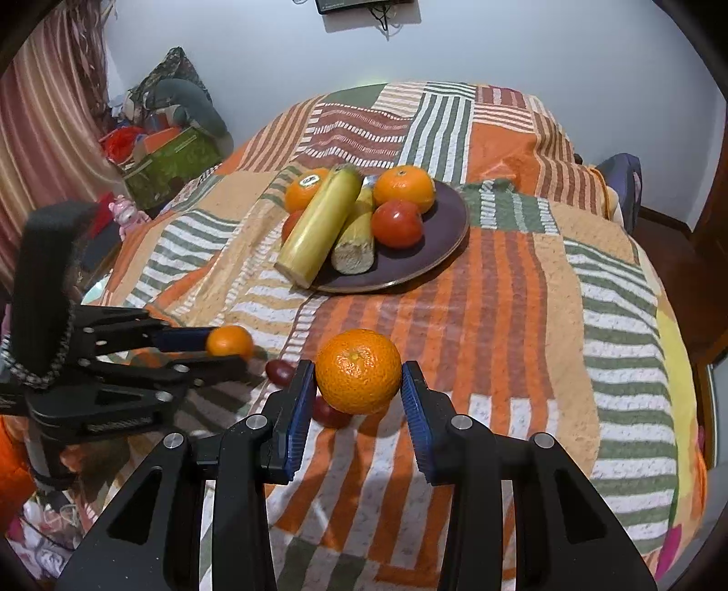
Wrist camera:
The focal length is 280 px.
Need depth of the patchwork bedspread seen at (x=523, y=318) from the camera. Measure in centimeters. Leave out the unit. 18
Compared with the surface at (x=525, y=332), is the surface at (x=414, y=104) farther from the camera? (yes/no) yes
Do you think the surface at (x=540, y=111) or the surface at (x=410, y=365) is closer to the camera? surface at (x=410, y=365)
Find the real distance, not the image one, between the surface at (x=388, y=537) and the patchwork bedspread seen at (x=523, y=318). Measure in centimeters. Leave out the unit. 17
Give me the direct distance from the surface at (x=571, y=230) to the surface at (x=410, y=365). Measure in centimeters. Leave out the unit. 26
From where the camera stands, is the surface at (x=571, y=230) or the surface at (x=425, y=159) closer? surface at (x=571, y=230)
How far back from the lens is the surface at (x=388, y=537) (centimeters)? Leave out the unit. 10
